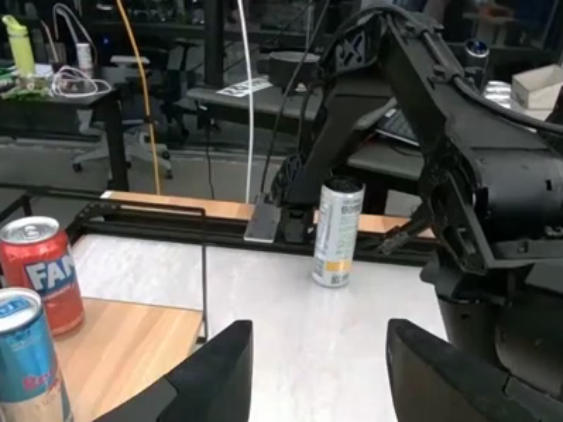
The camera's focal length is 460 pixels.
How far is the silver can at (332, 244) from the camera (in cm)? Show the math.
Actual size ~ 15.6 cm
Opposite edges: (326, 287), (344, 178)
Size in pixels = sqrt((344 - 326)**2 + (287 - 178)**2) = 110 px
Depth = focal length * actual size / size in pixels = 460 * 15.6 / 110 = 65.2 cm
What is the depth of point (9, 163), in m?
2.909
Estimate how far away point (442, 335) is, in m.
0.590
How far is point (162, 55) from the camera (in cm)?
310.0
